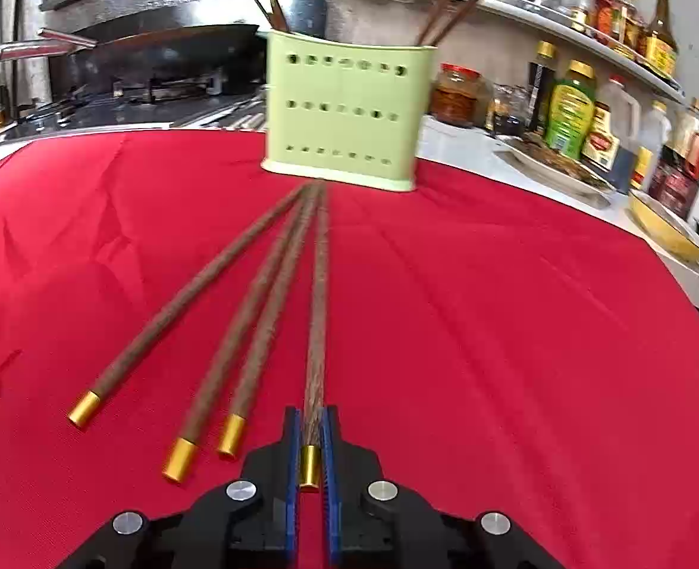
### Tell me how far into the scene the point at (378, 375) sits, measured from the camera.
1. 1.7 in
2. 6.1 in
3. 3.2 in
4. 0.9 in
2.

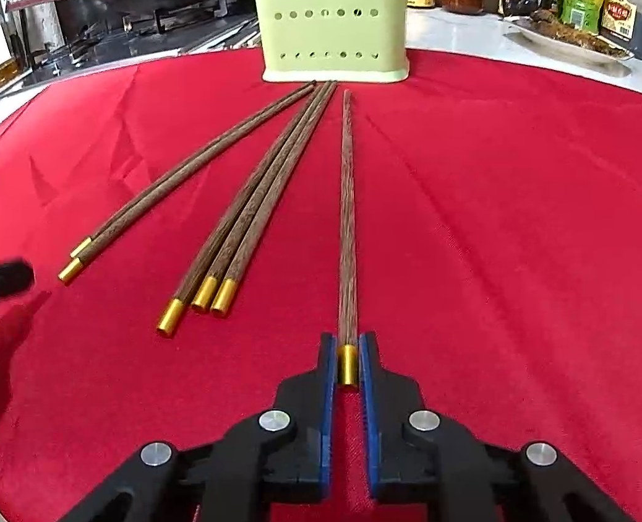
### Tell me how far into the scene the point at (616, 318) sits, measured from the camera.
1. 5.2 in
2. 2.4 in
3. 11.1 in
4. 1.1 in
1.

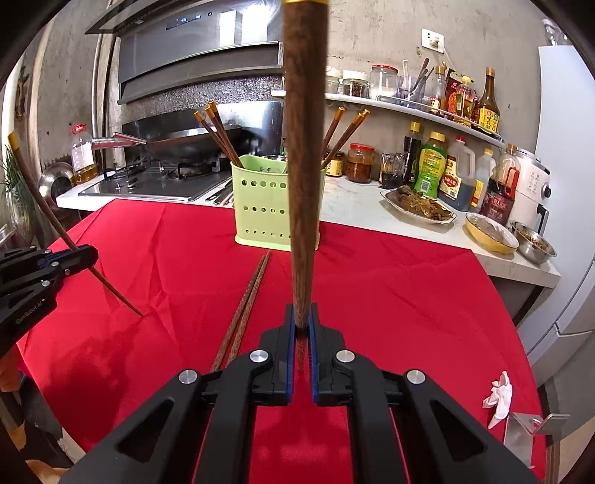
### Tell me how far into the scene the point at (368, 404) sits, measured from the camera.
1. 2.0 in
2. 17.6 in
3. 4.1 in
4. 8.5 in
1.

